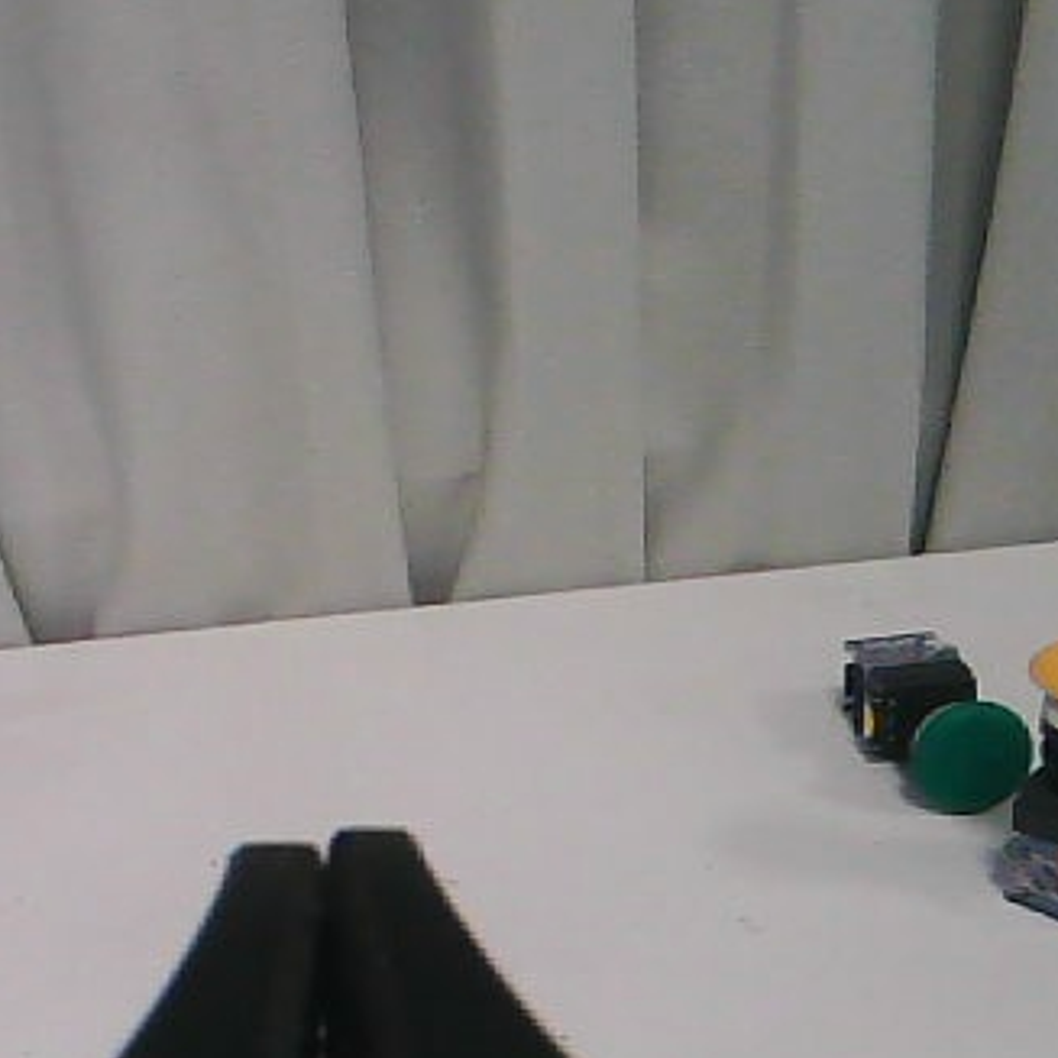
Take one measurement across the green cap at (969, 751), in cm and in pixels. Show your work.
Actual size ≈ 3.4 cm
Edges: (969, 703), (969, 810)
Size in the image = 810 − 703 = 107 px
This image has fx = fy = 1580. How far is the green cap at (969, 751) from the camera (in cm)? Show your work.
Distance from the camera = focal length × actual size / size in the image = 1580 × 3.4 / 107 = 50.2 cm
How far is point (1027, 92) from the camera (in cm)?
59.9
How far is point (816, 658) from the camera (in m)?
0.621
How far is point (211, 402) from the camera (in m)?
0.640
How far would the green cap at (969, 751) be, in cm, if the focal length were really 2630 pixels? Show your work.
Distance from the camera = focal length × actual size / size in the image = 2630 × 3.4 / 107 = 83.6 cm
